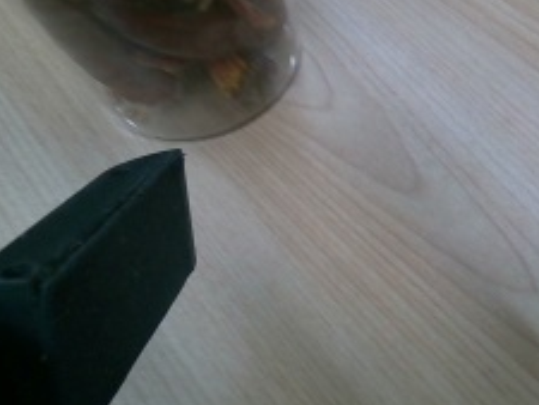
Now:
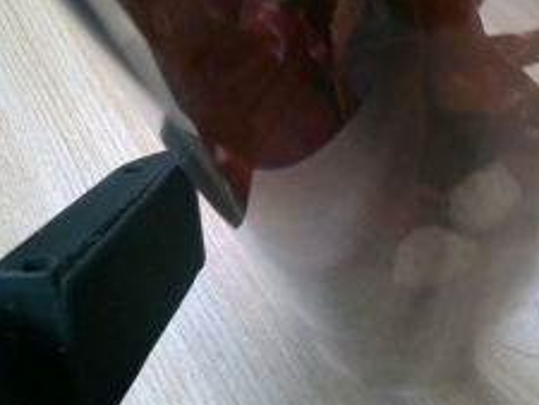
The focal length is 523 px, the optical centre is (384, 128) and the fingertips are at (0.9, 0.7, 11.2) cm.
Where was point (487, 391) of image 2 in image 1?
[265, 138]
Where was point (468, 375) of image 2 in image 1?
[246, 126]
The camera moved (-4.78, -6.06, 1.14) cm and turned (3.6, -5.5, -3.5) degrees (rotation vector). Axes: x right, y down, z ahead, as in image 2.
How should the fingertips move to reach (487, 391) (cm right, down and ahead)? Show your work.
Match in image 1: (265, 138)
Lens distortion: small
With the camera's turn undone = (265, 138) rotated by (-3.6, 5.5, 3.5) degrees = (315, 165)
Parallax in y = 165 - 391 = -226 px
Pixels from centre = 165 - 128 = 37 px
Depth = (focal length * move down - pixels from centre * move ahead) / parallax = (523 * (-6.06) - 37 * 1.14) / (-226) = (-3169.38 - 42.18) / (-226) = -3211.56 / (-226) = 14.2 cm
Right of the camera = (x - centre x) * depth / focal length = (487 - 384) * 14.2 / 523 = 2.8 cm
Down from the camera = (y - centre y) * depth / focal length = (391 - 128) * 14.2 / 523 = 7.1 cm
From the fingertips = (right, down, depth) - fingertips = (2.8, 7.1, 14.2) - (0.9, 0.7, 11.2) = (1.9, 6.4, 3.0) cm
Would the fingertips close on that exact spot? no
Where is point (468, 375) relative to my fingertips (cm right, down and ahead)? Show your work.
Match in image 1: (246, 126)
Lens distortion: small
With the camera's turn undone = (246, 126) rotated by (-3.6, 5.5, 3.5) degrees = (298, 152)
Parallax in y = 152 - 375 = -223 px
Pixels from centre = 152 - 128 = 24 px
Depth = (focal length * move down - pixels from centre * move ahead) / parallax = (523 * (-6.06) - 24 * 1.14) / (-223) = (-3169.38 - 27.36) / (-223) = -3196.74 / (-223) = 14.3 cm
Right of the camera = (x - centre x) * depth / focal length = (468 - 384) * 14.3 / 523 = 2.3 cm
Down from the camera = (y - centre y) * depth / focal length = (375 - 128) * 14.3 / 523 = 6.8 cm
From the fingertips = (right, down, depth) - fingertips = (2.3, 6.8, 14.3) - (0.9, 0.7, 11.2) = (1.4, 6.1, 3.1) cm
Would the fingertips close on that exact spot? no
